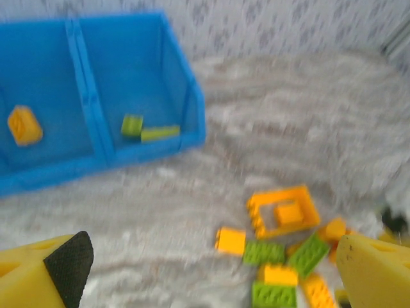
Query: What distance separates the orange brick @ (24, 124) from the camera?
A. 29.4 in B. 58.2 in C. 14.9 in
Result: C
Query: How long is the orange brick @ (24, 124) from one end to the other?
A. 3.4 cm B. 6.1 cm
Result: B
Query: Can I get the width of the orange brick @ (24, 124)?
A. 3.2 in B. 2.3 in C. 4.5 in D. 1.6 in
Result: D
